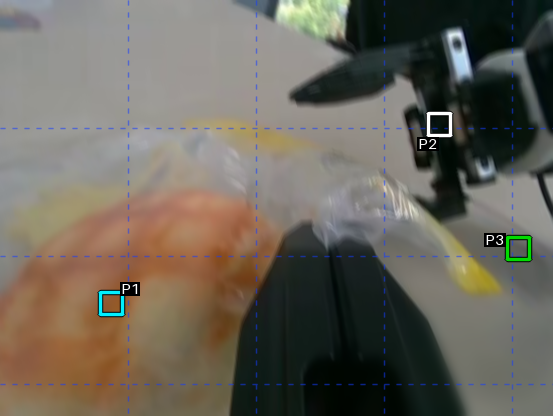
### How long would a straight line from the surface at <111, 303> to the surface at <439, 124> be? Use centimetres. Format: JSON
{"value_cm": 16.8}

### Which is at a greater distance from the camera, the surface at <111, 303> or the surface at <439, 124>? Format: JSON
{"value": "surface at <439, 124>"}

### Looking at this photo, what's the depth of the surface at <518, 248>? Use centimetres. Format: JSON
{"value_cm": 26.9}

